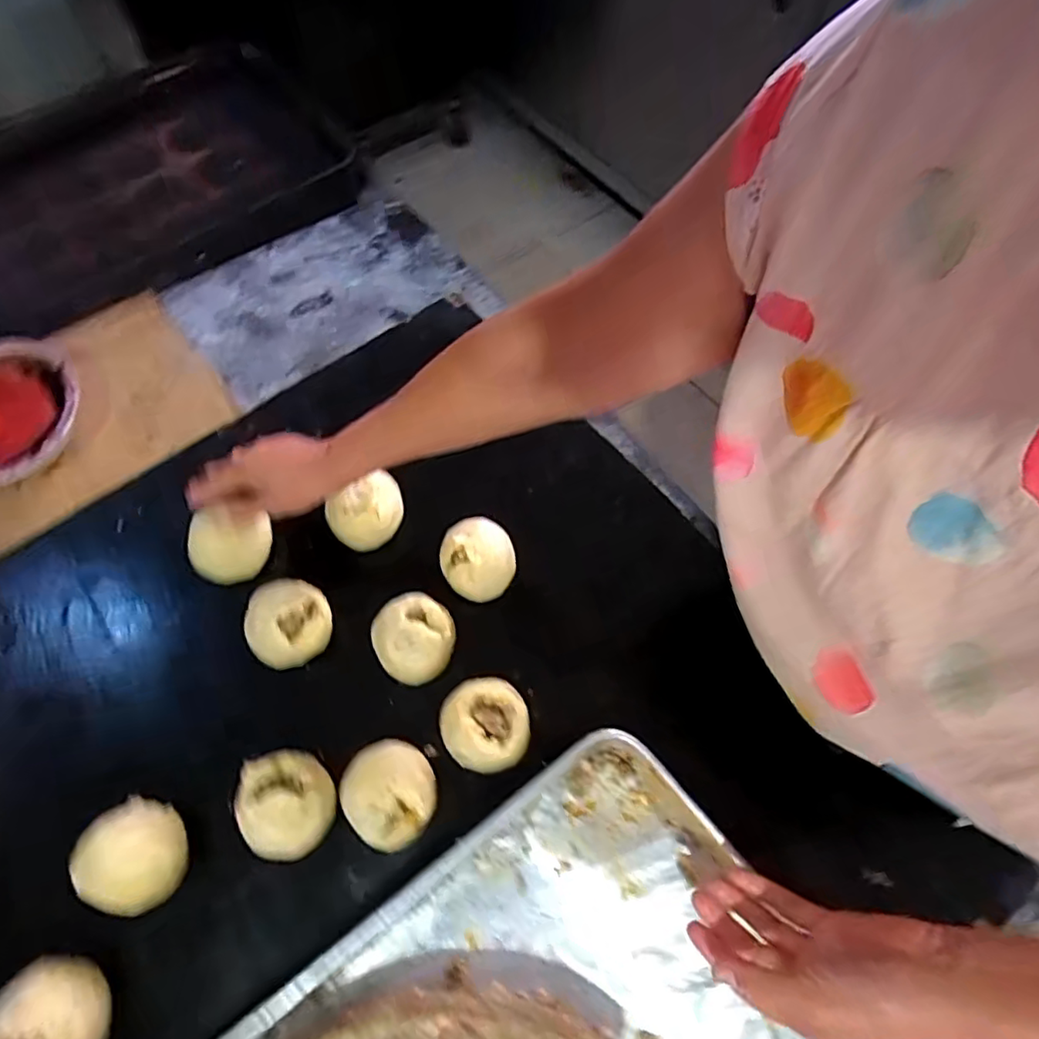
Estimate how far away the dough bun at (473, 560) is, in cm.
57.4
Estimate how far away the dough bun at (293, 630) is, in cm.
54.8
